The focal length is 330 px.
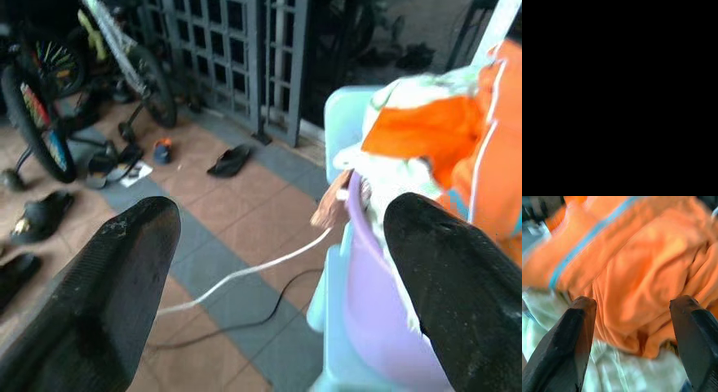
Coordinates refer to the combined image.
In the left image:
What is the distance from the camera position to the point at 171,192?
1.181m

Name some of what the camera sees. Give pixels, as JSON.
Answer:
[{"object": "lilac laundry basin", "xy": [371, 302]}]

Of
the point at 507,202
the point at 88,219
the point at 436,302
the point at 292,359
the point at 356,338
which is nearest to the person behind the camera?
the point at 436,302

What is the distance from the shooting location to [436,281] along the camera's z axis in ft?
0.247

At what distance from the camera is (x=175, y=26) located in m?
1.463

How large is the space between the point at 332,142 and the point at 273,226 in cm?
59.9

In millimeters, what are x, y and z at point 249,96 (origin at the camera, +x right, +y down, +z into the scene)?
(-57, -388, 1317)

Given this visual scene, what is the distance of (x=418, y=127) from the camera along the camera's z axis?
1.039 ft

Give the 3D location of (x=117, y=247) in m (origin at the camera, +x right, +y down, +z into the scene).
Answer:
(-0.030, 0.011, 0.067)

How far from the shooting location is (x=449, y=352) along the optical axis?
0.072 m

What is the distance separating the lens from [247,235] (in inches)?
41.69

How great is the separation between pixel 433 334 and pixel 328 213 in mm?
422

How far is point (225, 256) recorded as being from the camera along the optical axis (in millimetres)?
1013

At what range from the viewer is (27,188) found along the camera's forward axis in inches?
47.67

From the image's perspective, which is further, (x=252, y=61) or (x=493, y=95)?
(x=252, y=61)

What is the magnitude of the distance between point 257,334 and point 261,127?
0.819 metres

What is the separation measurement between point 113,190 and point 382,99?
106.4 cm

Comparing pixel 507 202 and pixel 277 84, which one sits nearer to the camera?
pixel 507 202
